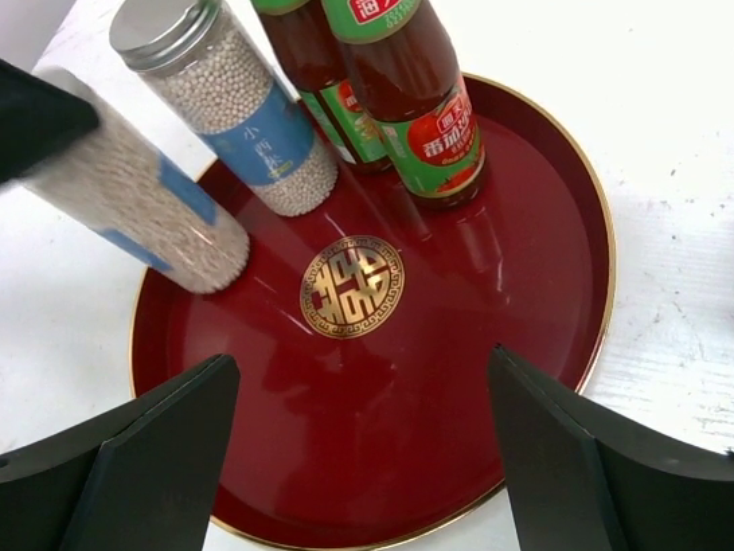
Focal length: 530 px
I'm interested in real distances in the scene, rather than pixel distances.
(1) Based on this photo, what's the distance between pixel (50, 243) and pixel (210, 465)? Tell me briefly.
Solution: roughly 43.7 centimeters
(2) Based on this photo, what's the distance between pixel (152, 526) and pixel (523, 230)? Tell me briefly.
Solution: roughly 25.4 centimeters
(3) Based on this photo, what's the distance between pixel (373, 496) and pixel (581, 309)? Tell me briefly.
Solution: roughly 14.4 centimeters
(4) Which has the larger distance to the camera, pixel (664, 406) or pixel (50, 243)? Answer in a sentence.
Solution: Pixel (50, 243) is farther.
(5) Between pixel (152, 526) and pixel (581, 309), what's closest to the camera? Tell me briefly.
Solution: Looks like pixel (152, 526).
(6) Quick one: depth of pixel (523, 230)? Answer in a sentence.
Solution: It's 30.1 centimeters away.
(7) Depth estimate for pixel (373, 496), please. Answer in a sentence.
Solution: It's roughly 26.8 centimeters from the lens.
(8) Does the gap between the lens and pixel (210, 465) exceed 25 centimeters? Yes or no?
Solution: no
